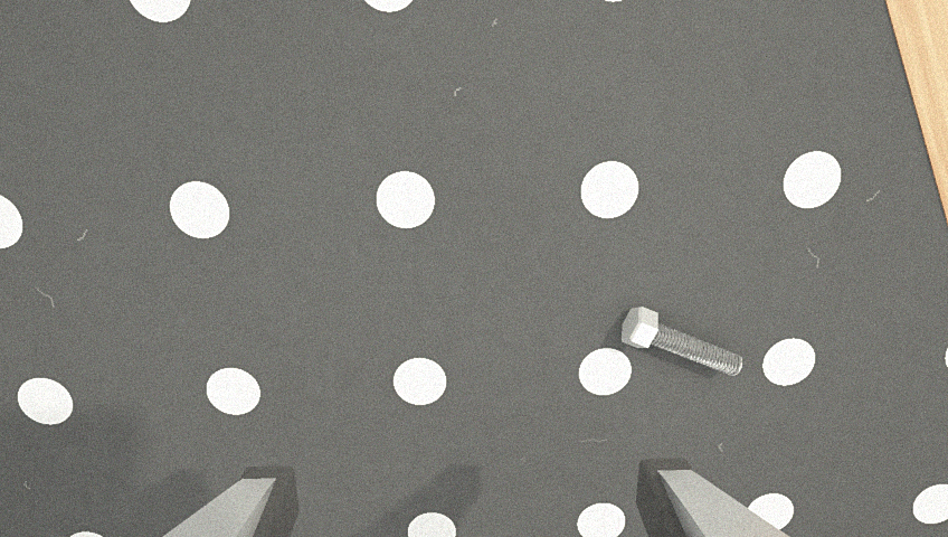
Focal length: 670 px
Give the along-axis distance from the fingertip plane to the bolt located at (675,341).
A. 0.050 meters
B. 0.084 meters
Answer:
A
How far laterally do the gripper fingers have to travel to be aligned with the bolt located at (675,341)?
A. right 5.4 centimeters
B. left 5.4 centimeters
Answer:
A
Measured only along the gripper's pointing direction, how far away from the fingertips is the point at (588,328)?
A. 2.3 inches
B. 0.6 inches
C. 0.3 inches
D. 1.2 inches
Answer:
A
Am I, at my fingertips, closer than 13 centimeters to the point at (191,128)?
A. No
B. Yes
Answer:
B
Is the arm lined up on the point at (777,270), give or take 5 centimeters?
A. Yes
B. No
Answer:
B
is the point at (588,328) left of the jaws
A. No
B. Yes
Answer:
A
